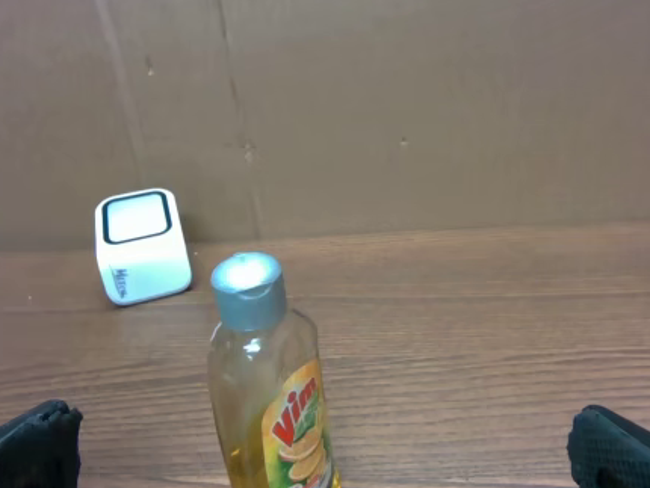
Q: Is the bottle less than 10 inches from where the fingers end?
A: yes
